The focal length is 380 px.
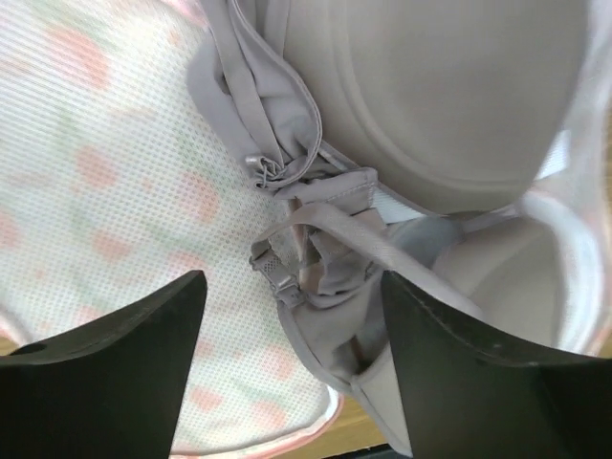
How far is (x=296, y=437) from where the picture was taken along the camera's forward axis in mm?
267

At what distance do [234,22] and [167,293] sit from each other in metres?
0.11

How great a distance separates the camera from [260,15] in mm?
149

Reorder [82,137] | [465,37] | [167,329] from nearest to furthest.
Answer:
[167,329]
[465,37]
[82,137]

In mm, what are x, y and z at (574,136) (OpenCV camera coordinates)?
(140, -52, 195)

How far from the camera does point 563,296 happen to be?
0.21 metres

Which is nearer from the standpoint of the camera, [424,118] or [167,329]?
[167,329]

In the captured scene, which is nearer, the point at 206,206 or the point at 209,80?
the point at 209,80

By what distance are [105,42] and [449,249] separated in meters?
0.20

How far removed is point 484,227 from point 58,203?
0.22 m

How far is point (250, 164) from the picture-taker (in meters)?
0.17

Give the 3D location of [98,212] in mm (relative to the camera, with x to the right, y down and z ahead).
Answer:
(-112, -11, 198)

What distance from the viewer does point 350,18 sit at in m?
0.15

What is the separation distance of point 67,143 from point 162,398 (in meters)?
0.14

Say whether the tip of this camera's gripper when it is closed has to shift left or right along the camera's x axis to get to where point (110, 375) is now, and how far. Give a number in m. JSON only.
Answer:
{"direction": "left", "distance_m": 0.036}

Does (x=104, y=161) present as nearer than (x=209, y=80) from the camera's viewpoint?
No

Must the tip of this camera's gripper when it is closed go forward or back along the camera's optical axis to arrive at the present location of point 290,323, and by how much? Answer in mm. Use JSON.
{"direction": "forward", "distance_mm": 49}

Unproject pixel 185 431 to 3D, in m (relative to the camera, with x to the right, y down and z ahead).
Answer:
(-0.084, 0.135, 0.253)

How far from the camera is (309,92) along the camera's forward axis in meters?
0.15

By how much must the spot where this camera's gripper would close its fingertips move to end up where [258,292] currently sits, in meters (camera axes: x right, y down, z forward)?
(-0.023, 0.016, 0.075)

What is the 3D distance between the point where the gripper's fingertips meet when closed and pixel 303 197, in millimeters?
40

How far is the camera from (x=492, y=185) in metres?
0.18

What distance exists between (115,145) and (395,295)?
0.15 metres

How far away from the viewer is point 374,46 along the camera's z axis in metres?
0.15

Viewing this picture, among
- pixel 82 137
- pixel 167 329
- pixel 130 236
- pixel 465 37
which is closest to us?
pixel 167 329

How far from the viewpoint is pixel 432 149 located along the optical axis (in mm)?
170

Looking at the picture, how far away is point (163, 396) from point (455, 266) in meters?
0.15
